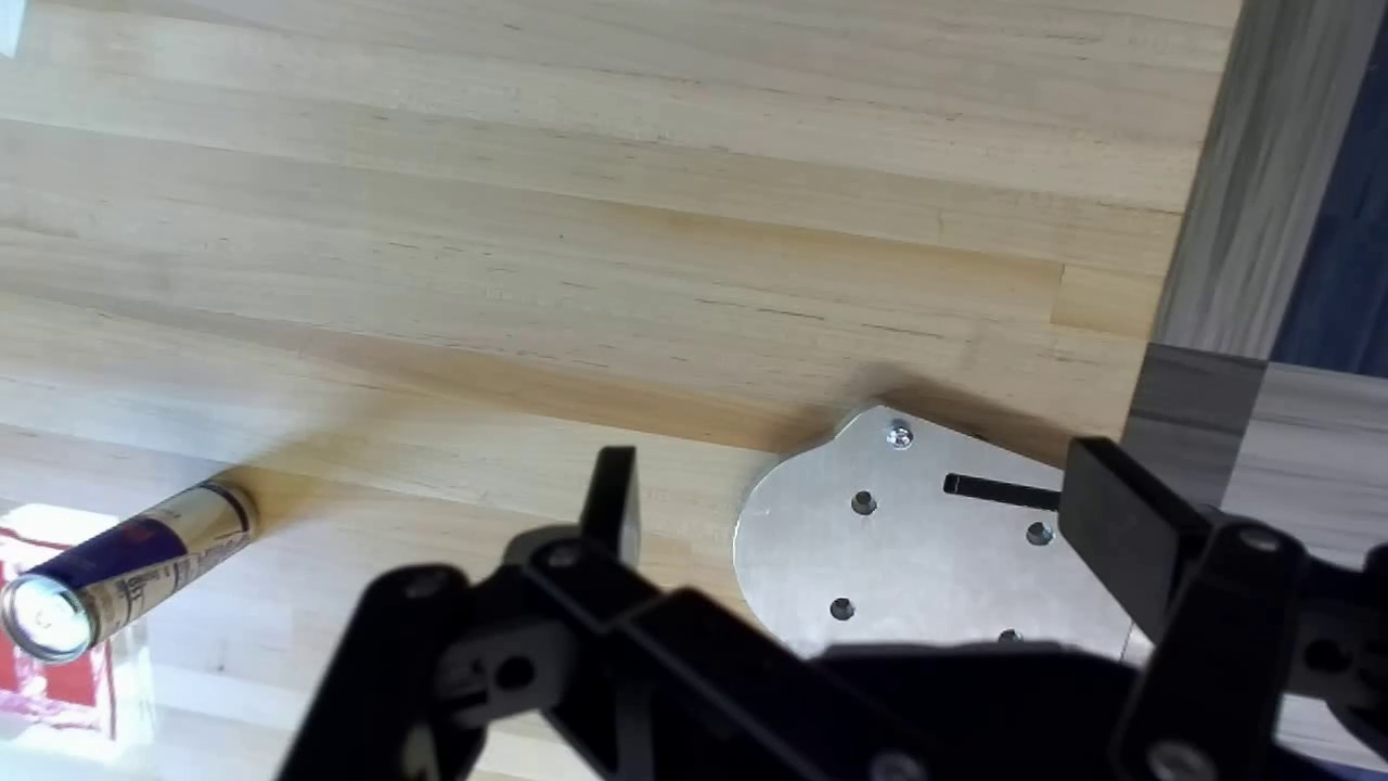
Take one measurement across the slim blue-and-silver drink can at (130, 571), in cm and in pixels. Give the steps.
Real size ≈ 5.1 cm
Edges: (108, 529), (151, 609)
Size in the image = √((151 − 108)² + (609 − 529)²) = 91 px
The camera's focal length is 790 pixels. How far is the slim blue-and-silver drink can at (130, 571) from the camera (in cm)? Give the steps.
Distance from the camera = focal length × real size ÷ size in the image = 790 × 5.1 ÷ 91 = 44.3 cm
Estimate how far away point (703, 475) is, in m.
0.489
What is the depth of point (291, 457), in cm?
52.2
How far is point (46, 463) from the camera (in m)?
0.547
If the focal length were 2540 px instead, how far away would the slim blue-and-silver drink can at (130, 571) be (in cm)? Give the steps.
Distance from the camera = focal length × real size ÷ size in the image = 2540 × 5.1 ÷ 91 = 142.4 cm
